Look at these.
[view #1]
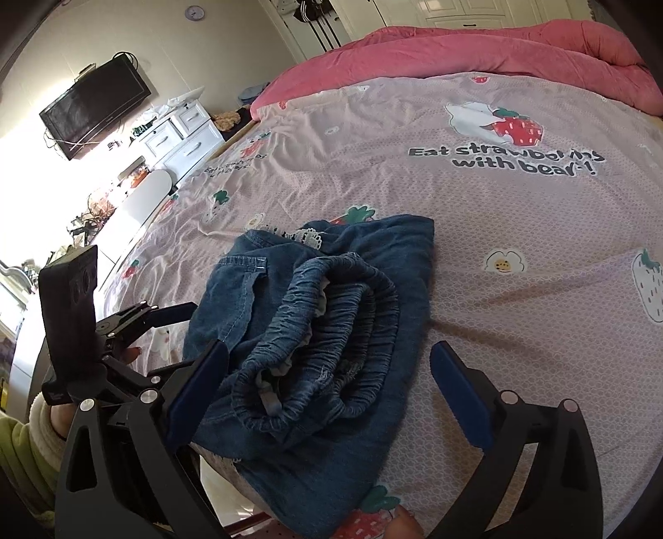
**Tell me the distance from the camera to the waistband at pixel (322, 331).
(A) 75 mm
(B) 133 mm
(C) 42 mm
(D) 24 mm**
B

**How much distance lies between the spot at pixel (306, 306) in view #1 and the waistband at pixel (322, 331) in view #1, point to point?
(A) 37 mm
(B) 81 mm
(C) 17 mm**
C

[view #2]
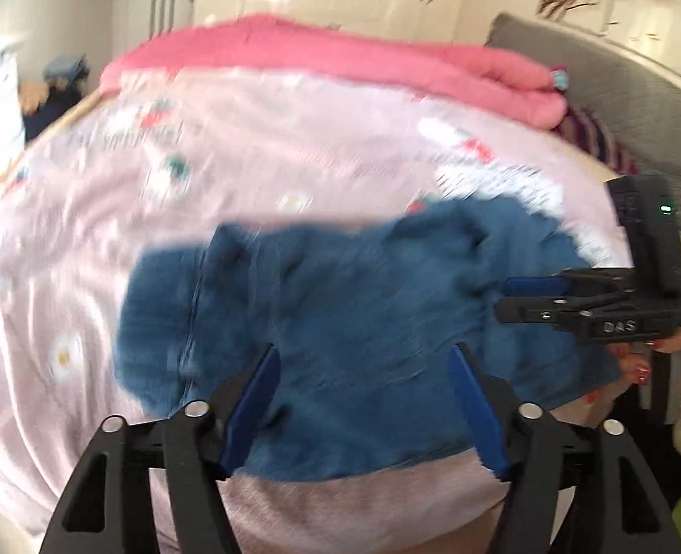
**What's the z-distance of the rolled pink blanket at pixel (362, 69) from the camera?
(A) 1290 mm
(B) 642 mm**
B

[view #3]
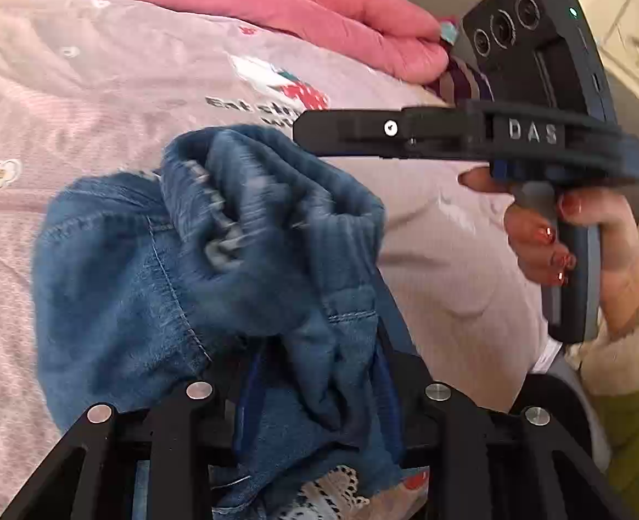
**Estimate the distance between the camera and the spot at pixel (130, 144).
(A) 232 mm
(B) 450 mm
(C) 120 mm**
A

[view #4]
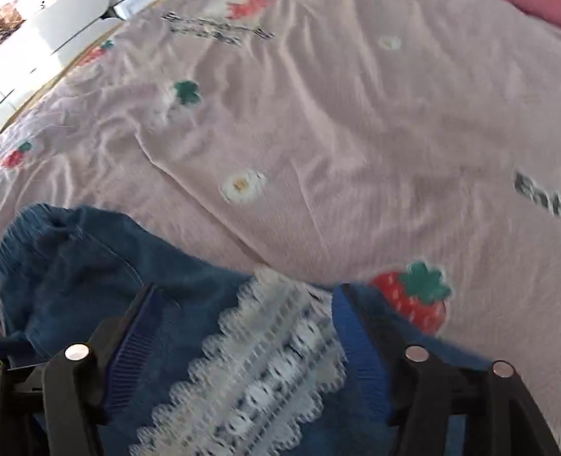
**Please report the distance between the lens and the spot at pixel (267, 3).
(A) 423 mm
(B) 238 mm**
A

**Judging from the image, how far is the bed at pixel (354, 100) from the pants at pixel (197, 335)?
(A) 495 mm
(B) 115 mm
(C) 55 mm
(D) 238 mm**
D

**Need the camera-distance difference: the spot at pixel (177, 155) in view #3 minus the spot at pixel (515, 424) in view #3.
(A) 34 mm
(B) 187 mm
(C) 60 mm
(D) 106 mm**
C

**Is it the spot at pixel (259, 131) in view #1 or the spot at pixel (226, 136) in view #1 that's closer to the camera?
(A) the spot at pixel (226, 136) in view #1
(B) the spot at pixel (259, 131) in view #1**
B

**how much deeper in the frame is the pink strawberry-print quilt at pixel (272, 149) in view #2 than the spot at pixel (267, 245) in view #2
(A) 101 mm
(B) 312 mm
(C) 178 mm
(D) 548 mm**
C

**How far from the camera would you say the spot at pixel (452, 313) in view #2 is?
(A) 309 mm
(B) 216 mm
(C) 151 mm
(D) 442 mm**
B

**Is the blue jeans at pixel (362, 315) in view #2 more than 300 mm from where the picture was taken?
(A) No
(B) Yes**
A

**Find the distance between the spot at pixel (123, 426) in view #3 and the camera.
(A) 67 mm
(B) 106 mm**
A

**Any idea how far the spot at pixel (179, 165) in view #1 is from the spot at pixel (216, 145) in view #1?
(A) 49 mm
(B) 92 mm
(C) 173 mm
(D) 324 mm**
D

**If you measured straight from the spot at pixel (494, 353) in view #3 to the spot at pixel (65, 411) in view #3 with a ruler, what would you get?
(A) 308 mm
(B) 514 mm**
A

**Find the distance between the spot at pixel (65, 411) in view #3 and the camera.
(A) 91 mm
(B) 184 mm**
A

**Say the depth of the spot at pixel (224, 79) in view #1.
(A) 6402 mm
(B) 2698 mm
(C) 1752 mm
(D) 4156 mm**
C

